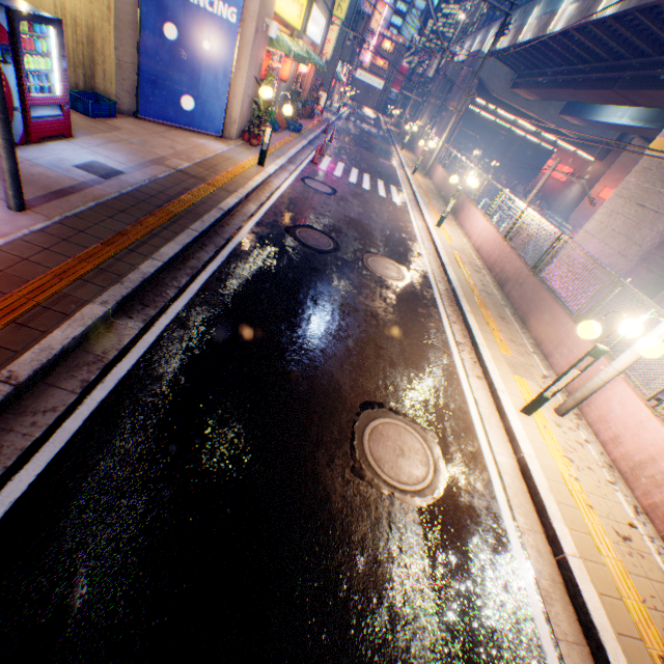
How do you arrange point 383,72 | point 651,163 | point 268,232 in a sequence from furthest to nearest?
1. point 383,72
2. point 651,163
3. point 268,232

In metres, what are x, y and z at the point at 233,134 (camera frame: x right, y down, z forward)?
(-3.55, -7.16, 12.03)

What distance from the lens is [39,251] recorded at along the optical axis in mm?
4500

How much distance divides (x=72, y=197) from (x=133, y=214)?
0.94m

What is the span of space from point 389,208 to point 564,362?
31.3ft

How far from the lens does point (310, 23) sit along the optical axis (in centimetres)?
1720

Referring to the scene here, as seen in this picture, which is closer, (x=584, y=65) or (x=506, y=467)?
(x=506, y=467)

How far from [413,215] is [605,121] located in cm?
2266

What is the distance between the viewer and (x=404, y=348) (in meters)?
6.47

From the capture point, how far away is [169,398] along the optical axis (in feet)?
12.6

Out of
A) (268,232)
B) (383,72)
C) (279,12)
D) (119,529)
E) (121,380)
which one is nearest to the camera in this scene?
(119,529)

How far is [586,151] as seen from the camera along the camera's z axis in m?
34.4

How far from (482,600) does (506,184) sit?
5016 centimetres

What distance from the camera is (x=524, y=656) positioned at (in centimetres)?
320

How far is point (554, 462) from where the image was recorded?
5.23 meters

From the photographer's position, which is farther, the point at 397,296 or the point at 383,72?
the point at 383,72

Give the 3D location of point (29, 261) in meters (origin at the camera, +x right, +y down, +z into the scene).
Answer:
(-3.91, -0.91, 4.29)

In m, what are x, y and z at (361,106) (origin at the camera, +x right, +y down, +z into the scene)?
(6.30, -48.09, 70.75)

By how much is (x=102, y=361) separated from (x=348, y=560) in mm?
3451

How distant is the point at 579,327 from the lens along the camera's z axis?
189 inches

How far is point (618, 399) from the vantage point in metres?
5.98

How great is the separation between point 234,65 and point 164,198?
21.9ft

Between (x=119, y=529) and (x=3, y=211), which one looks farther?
(x=3, y=211)
